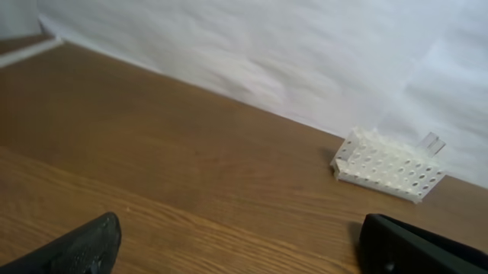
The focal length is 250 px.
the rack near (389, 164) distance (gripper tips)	44.3cm
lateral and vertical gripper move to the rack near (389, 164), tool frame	right: 25.3cm, down: 16.9cm
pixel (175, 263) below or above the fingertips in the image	below
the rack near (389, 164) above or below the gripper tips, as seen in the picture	above
